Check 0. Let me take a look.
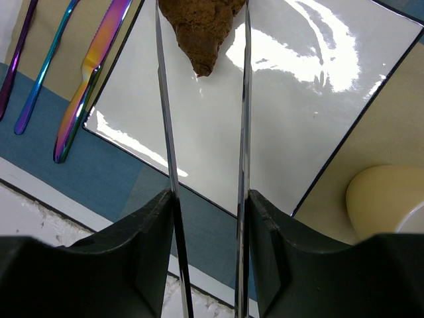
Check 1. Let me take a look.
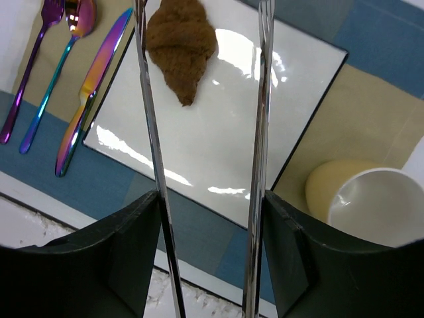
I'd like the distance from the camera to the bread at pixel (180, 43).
244mm

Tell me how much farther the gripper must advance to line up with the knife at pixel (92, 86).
178mm

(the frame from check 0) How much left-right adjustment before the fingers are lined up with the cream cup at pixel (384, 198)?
right by 121mm

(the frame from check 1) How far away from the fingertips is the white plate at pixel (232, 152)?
148mm

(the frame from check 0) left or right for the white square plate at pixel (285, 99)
right

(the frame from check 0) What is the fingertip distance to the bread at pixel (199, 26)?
122mm

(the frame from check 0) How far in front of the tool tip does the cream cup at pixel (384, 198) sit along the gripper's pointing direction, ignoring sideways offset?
14mm

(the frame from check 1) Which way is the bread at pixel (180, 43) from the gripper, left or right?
left

